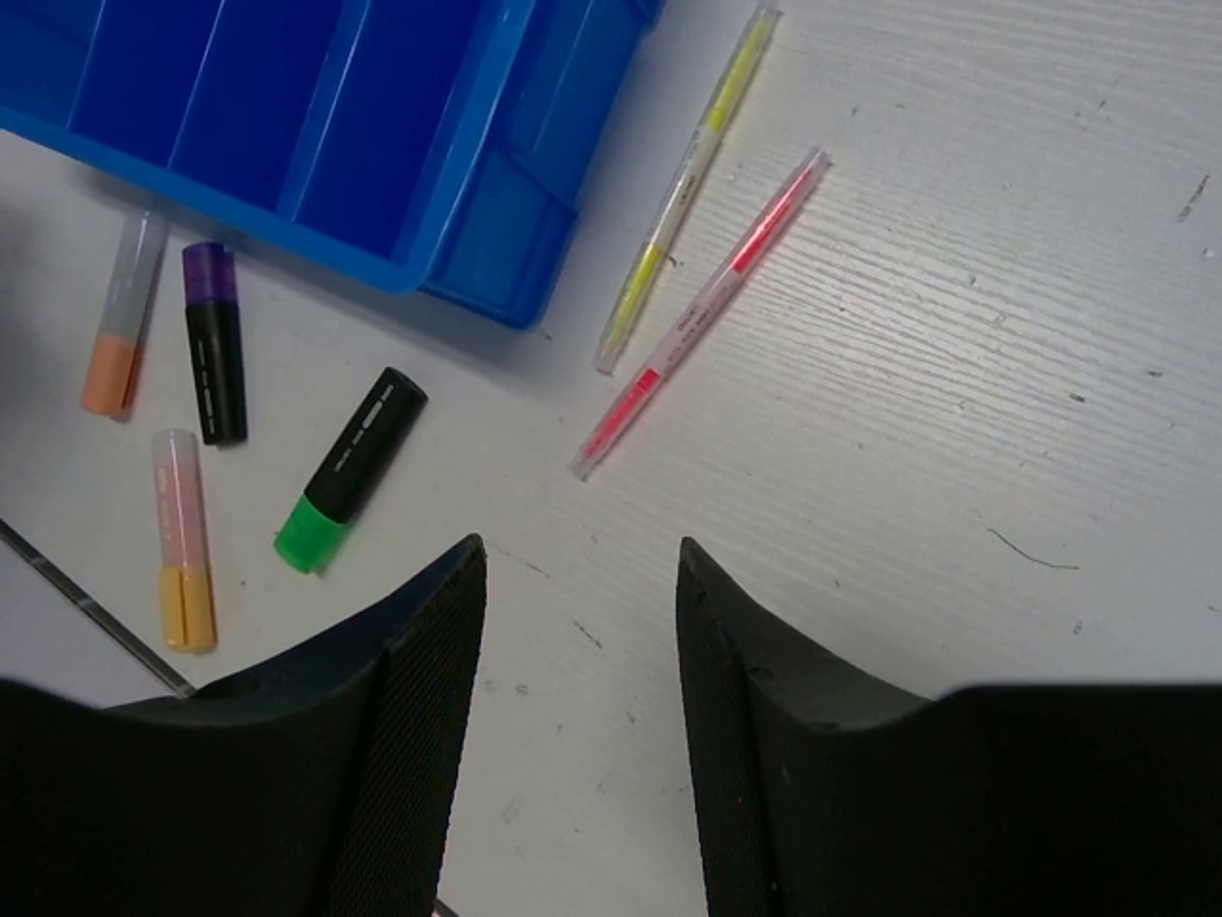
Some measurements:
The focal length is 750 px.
What's the overall length of the green highlighter @ (358,459)? No need to be exact.
11cm end to end.
For this image, determine the depth of the yellow pen @ (745,62). No need to be exact.
That's 28cm.
Confirm or deny: the green highlighter @ (358,459) is wider than 1cm. Answer yes or no.
Yes
